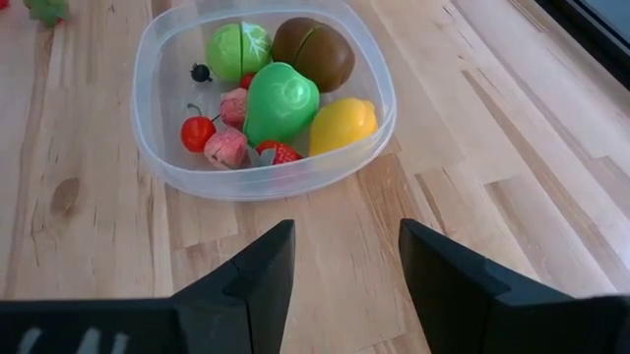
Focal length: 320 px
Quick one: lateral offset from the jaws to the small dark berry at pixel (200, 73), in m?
Should be 0.112 m left.
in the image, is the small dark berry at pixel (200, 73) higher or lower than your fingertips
In the image, the small dark berry at pixel (200, 73) appears higher than the fingertips.
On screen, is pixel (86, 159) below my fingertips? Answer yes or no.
No.
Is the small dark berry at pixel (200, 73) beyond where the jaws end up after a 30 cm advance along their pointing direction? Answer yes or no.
No.
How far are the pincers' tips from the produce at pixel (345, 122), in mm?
It measures 118 mm.
